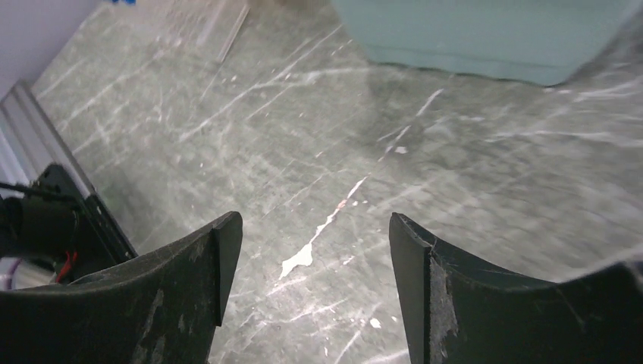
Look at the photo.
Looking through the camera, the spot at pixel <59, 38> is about 50.2 centimeters away.
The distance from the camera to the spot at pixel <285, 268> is 29.1 centimeters.
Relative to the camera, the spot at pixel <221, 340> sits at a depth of 29.4 centimeters.
